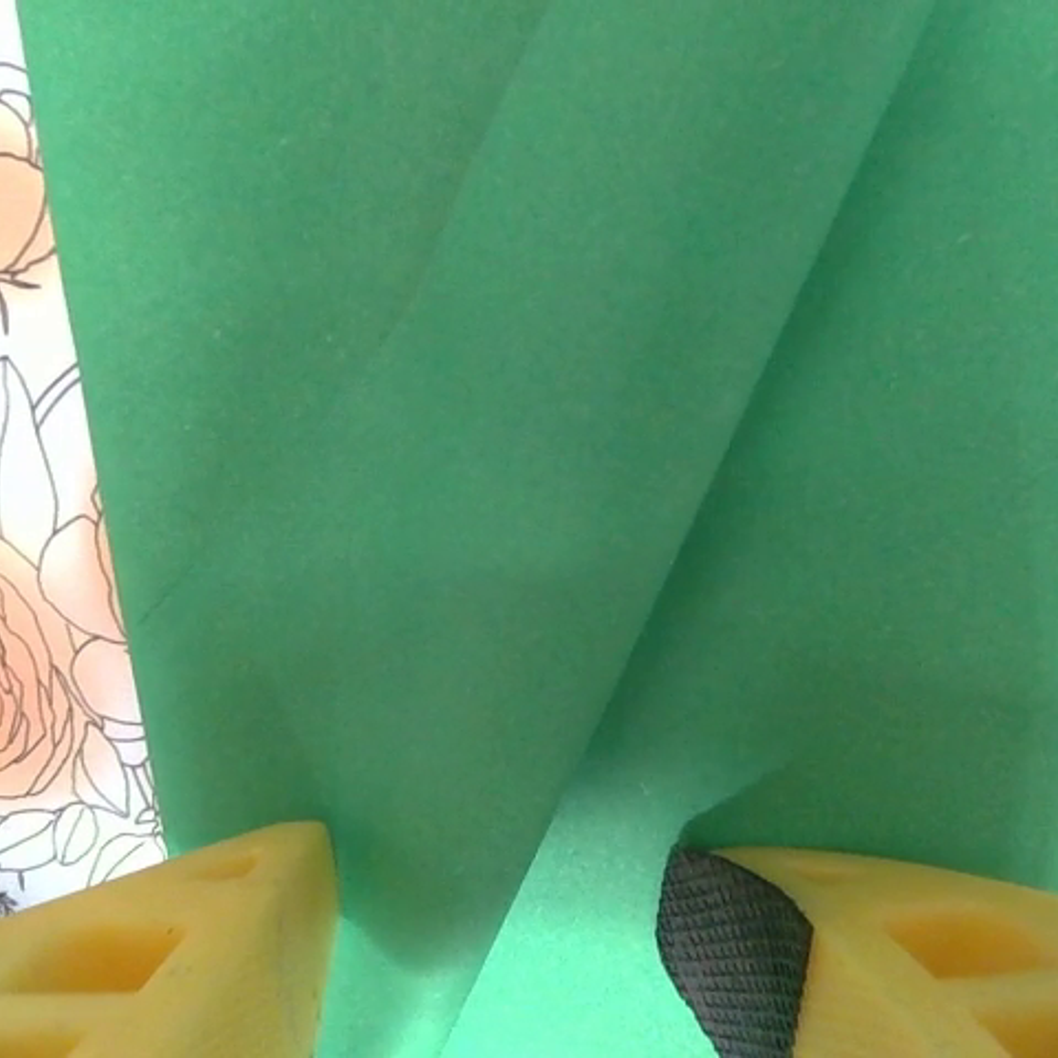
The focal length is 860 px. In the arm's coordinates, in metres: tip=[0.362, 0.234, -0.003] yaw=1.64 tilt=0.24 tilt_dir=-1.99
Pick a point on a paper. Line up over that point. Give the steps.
Paper: pixel (589, 439)
Where the gripper would land: (537, 856)
Offset right in the picture ≈ 0.007 m
Offset up in the picture ≈ 0.048 m
Picture right, in the arm's axes = (cos(yaw), sin(yaw)) = (cos(1.64), sin(1.64)) = (-0.069, 0.998)
Picture up, in the arm's axes = (-sin(yaw), cos(yaw)) = (-0.998, -0.069)
Move = offset right · picture right + offset up · picture up = 0.007 · (-0.069, 0.998) + 0.048 · (-0.998, -0.069) = (-0.048, 0.004) m
Goal = tip + move = (0.362, 0.234) + (-0.048, 0.004) = (0.314, 0.238) m
Distance to move = √((-0.048)² + 0.004²) = 0.048 m
Already lined up (within 0.02 m)? 0.048 ≥ 0.02, so no
